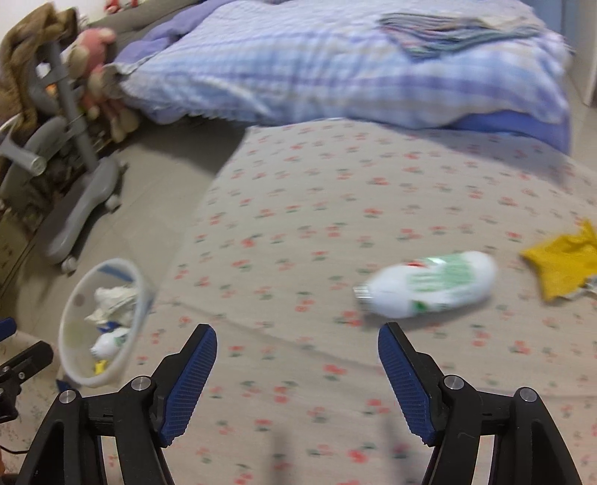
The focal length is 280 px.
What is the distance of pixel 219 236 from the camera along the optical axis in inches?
12.17

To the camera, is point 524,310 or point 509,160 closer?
point 524,310

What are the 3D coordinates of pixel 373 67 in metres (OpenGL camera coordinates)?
(0.105, 0.263, -0.324)

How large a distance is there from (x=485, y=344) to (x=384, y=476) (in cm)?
12.7

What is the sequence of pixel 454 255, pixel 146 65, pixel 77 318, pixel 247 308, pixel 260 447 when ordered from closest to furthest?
1. pixel 260 447
2. pixel 454 255
3. pixel 247 308
4. pixel 77 318
5. pixel 146 65

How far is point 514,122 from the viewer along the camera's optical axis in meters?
0.25

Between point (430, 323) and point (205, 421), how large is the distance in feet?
0.66

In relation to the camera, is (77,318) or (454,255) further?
(77,318)

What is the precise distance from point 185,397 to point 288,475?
0.513 ft

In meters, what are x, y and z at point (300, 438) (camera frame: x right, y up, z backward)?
(0.000, -0.137, -0.173)

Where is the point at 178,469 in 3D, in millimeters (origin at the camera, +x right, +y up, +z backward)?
(-104, -185, -167)

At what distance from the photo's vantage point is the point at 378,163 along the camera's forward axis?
1.009 feet

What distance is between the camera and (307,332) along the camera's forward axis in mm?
219

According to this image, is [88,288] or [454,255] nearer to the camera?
[454,255]

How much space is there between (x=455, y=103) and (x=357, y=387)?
1.045 ft

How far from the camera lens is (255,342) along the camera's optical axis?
22.3cm

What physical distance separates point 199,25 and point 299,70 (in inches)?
41.43

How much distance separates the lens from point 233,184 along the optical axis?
0.36 metres

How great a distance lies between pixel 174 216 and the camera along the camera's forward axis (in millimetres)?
836

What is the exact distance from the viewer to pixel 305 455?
16.4cm

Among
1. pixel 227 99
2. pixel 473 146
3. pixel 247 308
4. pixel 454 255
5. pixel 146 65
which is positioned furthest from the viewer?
pixel 146 65

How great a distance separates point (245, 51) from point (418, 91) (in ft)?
1.37

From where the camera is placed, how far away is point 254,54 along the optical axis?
18.65 inches
